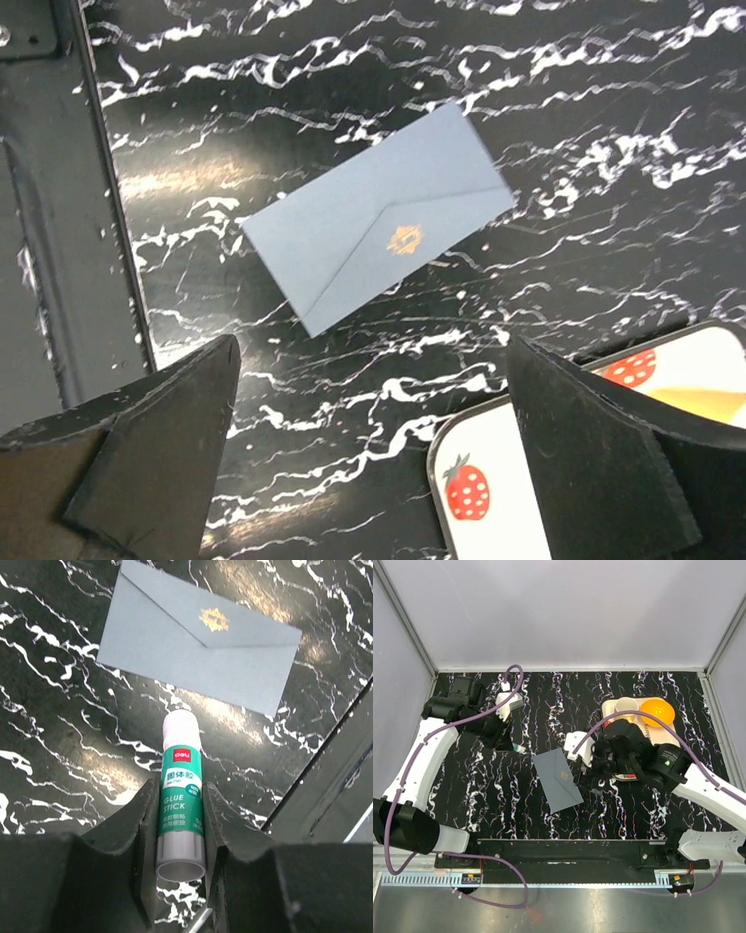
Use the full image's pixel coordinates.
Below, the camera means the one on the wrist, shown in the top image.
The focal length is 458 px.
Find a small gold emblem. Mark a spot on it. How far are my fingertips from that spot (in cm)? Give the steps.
Where the fingertips would meet: at (372, 344), depth ≈ 14.9 cm
Small gold emblem: at (404, 239), depth ≈ 39.3 cm
Forward = object depth - fingertip depth = 39.3 - 14.9 = 24.4 cm
Right of the fingertips ≈ 2.5 cm
Down from the fingertips ≈ -5.8 cm
Total distance = sqrt(forward^2 + right^2 + down^2) = sqrt(24.4^2 + 2.5^2 + (-5.8)^2) = 25.2 cm
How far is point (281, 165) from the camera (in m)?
0.376
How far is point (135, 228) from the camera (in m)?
0.350
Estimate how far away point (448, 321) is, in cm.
40.3
